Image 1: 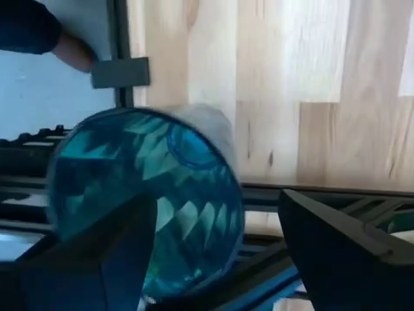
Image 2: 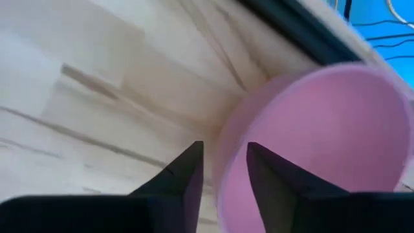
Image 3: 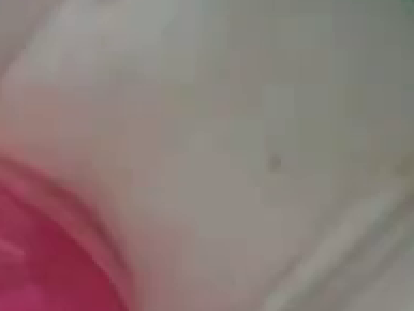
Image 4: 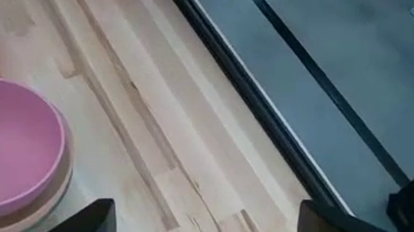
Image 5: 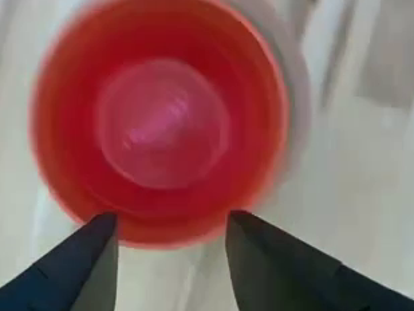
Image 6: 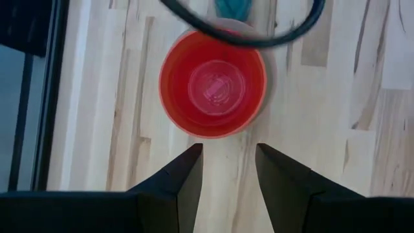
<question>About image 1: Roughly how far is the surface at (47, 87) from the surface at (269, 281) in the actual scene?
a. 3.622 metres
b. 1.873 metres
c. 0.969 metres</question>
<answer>c</answer>
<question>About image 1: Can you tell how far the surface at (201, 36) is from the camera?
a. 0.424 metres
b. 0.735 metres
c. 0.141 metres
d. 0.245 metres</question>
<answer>d</answer>
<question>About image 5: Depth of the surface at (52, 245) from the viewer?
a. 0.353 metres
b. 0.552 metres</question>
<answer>a</answer>
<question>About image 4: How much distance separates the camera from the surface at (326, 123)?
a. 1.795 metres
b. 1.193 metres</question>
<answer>a</answer>
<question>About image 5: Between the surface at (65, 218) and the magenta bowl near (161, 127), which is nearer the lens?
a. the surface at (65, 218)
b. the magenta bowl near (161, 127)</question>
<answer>b</answer>
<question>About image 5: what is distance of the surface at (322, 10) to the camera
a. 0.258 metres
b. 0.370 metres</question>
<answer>b</answer>
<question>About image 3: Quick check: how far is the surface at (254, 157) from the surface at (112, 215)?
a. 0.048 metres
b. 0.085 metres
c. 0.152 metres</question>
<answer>a</answer>
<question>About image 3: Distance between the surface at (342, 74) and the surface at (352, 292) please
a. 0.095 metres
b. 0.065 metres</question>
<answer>b</answer>
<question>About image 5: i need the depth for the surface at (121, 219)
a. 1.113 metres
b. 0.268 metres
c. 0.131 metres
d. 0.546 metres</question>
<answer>b</answer>
